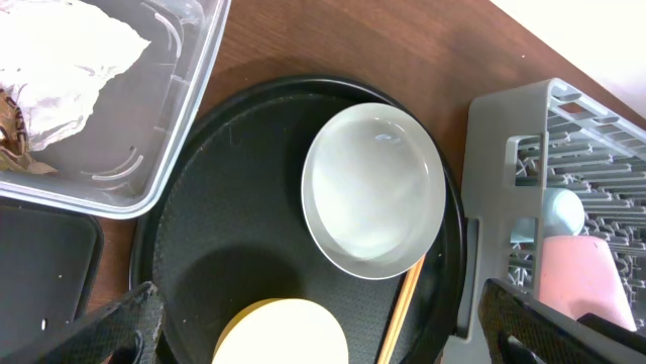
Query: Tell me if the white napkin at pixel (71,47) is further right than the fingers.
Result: No.
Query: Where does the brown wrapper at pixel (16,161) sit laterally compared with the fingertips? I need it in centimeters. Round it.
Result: 20 centimeters left.
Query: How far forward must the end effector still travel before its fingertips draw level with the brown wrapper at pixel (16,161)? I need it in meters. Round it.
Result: Approx. 0.12 meters.
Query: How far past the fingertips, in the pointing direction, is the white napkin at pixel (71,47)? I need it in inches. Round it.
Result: Approx. 7 inches.
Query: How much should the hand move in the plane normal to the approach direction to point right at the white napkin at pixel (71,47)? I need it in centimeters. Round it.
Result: 17 centimeters left, 6 centimeters up.
